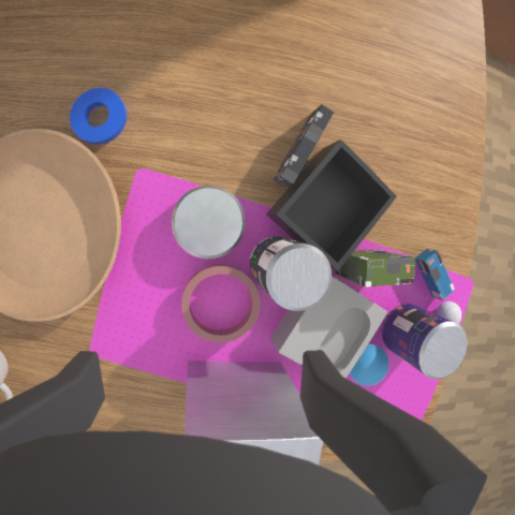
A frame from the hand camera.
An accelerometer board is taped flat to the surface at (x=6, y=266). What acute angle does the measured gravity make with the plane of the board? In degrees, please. 90
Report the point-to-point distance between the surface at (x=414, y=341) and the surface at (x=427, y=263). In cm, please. 11.6
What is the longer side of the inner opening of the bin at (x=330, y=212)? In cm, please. 10.2
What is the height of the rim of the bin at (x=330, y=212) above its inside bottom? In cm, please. 5.8
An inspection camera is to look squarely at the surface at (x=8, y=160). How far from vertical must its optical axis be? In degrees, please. 25
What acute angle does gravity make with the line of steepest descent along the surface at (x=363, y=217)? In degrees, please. 0
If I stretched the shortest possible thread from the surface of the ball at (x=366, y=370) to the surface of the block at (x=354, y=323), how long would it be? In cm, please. 0.5
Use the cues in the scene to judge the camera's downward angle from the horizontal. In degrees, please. 79
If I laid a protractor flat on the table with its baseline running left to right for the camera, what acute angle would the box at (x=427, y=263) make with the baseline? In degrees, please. 57
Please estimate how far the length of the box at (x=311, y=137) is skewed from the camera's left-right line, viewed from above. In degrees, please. 60
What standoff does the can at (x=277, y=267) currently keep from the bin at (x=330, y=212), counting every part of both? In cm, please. 0.4
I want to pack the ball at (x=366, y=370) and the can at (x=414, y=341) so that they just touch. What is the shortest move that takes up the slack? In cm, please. 1.1
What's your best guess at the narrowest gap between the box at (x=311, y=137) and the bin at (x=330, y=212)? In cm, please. 0.5
